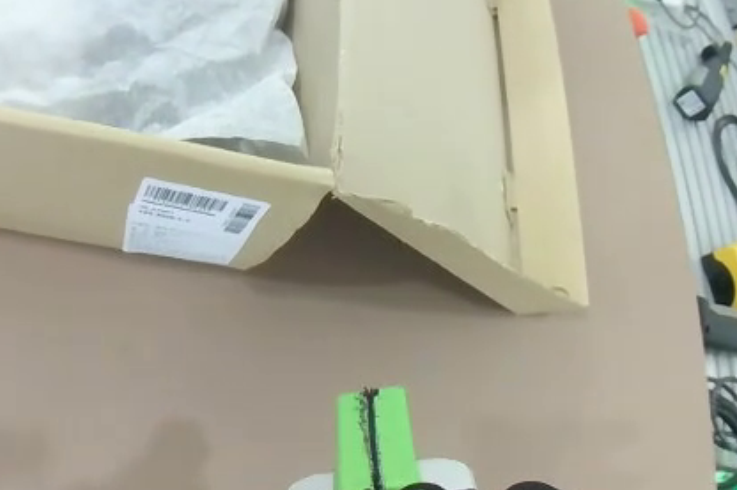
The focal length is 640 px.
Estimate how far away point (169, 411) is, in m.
0.293
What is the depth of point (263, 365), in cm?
32.0
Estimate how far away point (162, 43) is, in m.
0.257
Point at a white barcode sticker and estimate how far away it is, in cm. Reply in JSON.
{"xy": [197, 220], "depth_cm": 25.6}
